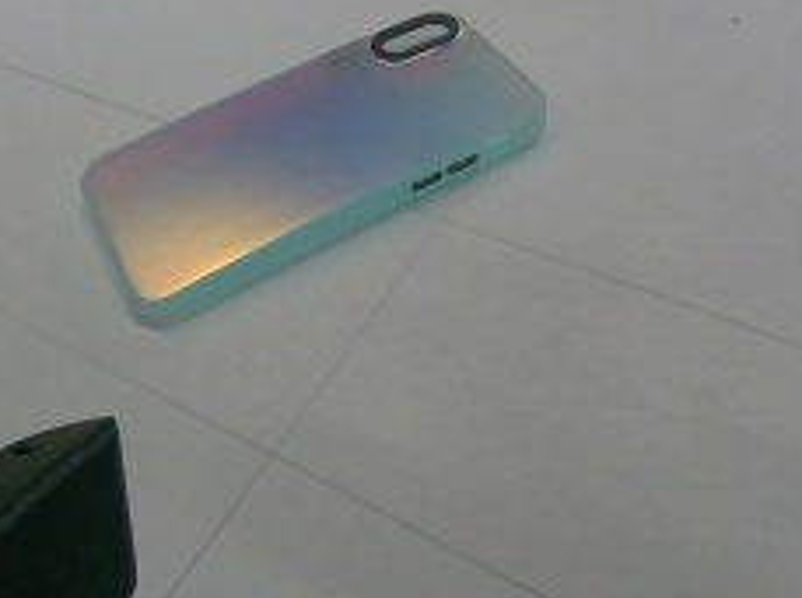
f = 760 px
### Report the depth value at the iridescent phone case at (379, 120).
10.0 in

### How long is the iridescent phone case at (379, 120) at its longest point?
5.8 in

